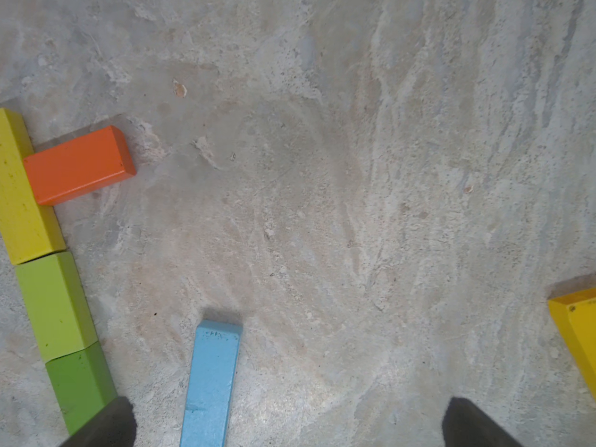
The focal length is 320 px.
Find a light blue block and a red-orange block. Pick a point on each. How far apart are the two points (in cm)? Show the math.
Light blue block: pixel (216, 347), depth ≈ 20.5 cm
Red-orange block: pixel (90, 162), depth ≈ 20.2 cm
Difference across the image ≈ 13.6 cm
Depth difference = 20.5 − 20.2 = 0.3 cm
Straight-line distance = √(difference across the image² + depth difference²) = √(13.6² + 0.3²) = 13.6 cm
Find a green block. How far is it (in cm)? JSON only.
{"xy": [49, 276], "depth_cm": 20.5}
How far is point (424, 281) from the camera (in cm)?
21.5
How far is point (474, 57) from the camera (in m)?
0.209
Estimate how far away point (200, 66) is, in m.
0.212
